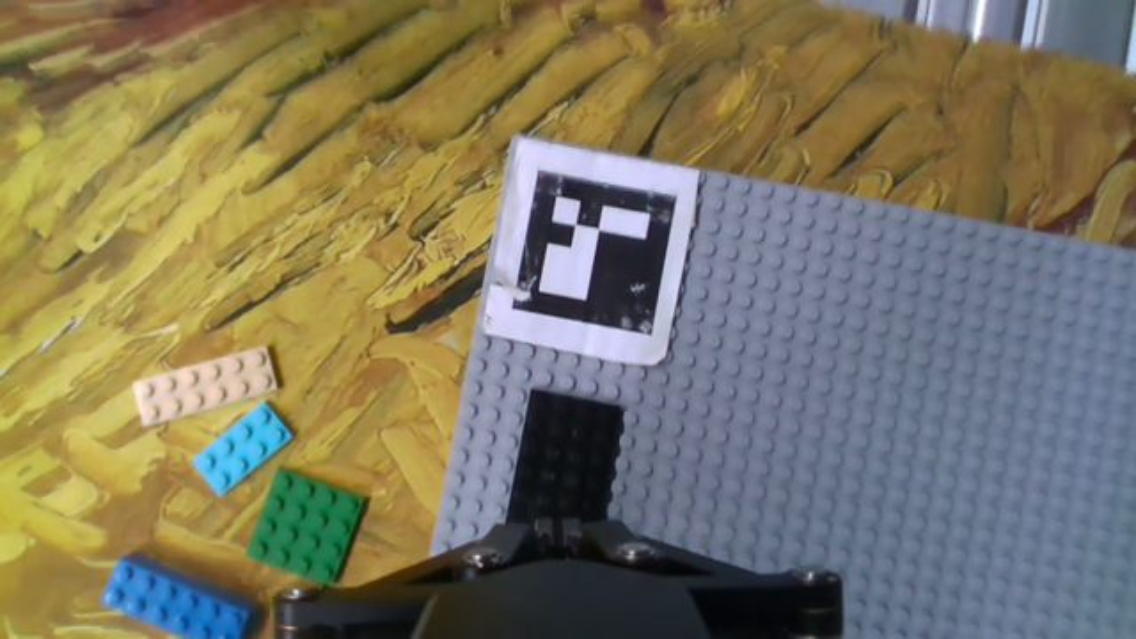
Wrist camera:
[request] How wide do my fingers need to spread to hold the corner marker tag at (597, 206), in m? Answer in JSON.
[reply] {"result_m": 0.07}
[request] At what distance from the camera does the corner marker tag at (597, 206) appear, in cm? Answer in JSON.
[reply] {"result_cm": 28}
